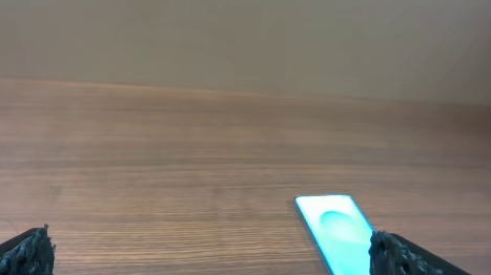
Input: Is the phone seen at [340, 227] sitting left or right of the fingertips?
(A) left
(B) right
Output: B
Input: Still short of the phone seen at [340, 227] after the jaws advance 400 mm straight ahead?
(A) No
(B) Yes
Output: A
